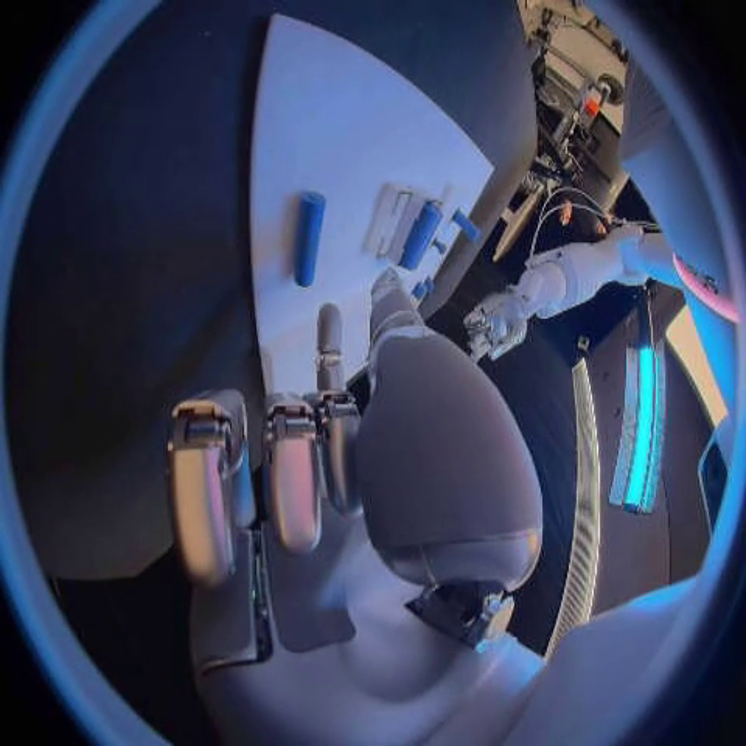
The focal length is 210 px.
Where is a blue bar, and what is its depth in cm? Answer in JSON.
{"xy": [311, 205], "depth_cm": 9.8}
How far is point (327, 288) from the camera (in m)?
0.181
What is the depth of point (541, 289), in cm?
33.5
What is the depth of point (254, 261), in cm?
10.8
